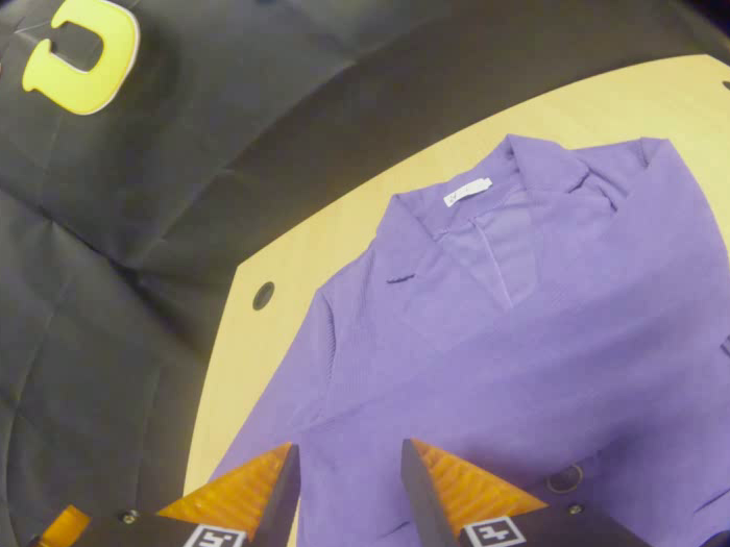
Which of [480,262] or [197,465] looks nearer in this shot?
[480,262]

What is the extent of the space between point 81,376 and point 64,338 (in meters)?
0.143

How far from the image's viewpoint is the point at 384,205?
1.519 feet

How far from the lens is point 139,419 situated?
73.2 cm

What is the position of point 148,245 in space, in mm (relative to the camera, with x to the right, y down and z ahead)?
(-520, -89, 687)

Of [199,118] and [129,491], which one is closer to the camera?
[199,118]

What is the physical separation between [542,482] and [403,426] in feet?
0.379

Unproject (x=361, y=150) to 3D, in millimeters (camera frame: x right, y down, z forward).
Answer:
(-3, -216, 487)

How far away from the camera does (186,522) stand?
0.057 meters

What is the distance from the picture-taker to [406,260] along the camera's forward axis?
347 millimetres

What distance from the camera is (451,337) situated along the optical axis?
0.260 m

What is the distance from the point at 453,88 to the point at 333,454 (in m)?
0.506

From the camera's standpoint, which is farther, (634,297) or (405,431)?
(405,431)

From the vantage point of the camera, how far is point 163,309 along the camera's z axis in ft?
2.993

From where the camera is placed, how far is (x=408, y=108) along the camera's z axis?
41.7 cm

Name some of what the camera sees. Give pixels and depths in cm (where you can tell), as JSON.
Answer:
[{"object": "wooden table", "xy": [719, 156]}, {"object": "purple collared garment", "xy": [531, 333], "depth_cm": 20.1}]

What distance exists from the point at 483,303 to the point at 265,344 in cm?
32.8

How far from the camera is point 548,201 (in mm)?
260
